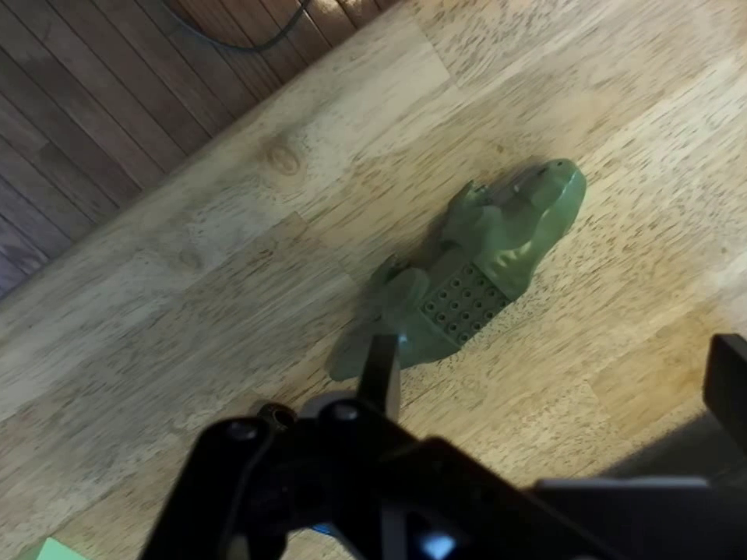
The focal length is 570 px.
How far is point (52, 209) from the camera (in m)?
1.09
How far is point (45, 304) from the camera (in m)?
0.27
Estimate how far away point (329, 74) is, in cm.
25.9
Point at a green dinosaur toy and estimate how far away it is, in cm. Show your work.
Pixel: (442, 298)
Endpoints: (444, 224), (519, 296)
Size in pixels = √((519 - 444)² + (296 - 224)²) = 104 px
Actual size ≈ 5.1 cm
Depth = focal length · actual size / size in pixels = 570 · 5.1 / 104 = 28.0 cm
